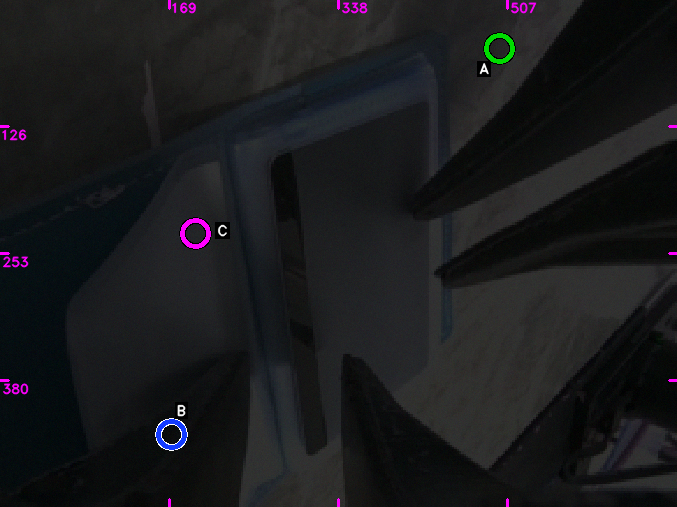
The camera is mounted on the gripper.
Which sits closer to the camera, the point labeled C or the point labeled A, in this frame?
point labeled C
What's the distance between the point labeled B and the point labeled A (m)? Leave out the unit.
0.167
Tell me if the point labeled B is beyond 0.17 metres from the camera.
no
